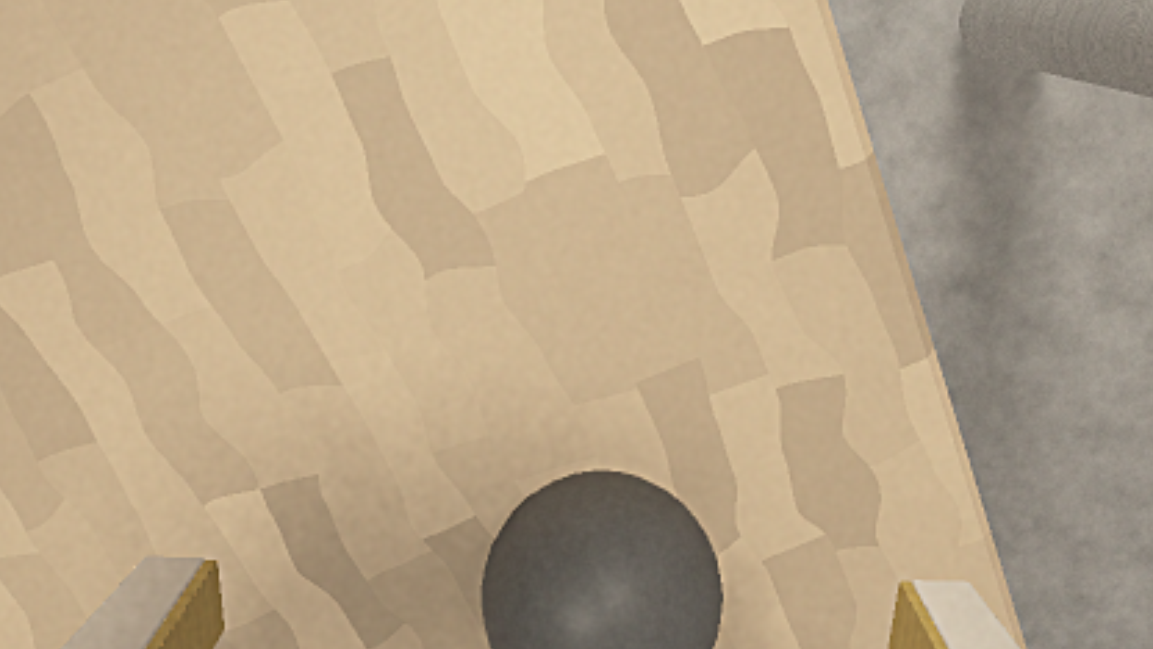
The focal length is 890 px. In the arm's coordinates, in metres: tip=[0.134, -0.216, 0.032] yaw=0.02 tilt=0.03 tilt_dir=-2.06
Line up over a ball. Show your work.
Ball: at (602, 597)
Spot straight below the gripper: (574, 381)
Offset right in the image ≈ 0.006 m
Offset up in the image ≈ -0.017 m
Image right, in the arm's axes = (cos(yaw), sin(yaw)) = (cos(0.02), sin(0.02)) = (1.000, 0.020)
Image up, in the arm's axes = (-sin(yaw), cos(yaw)) = (-0.020, 1.000)
Move = offset right × image right + offset up × image up = 0.006 × (1.000, 0.020) + (-0.017) × (-0.020, 1.000) = (0.006, -0.017) m
Goal = tip + move = (0.134, -0.216) + (0.006, -0.017) = (0.140, -0.233) m
Length of the move = √(0.006² + (-0.017)²) = 0.018 m
Lined up already (within 0.02 m)? 0.018 < 0.02, so yes
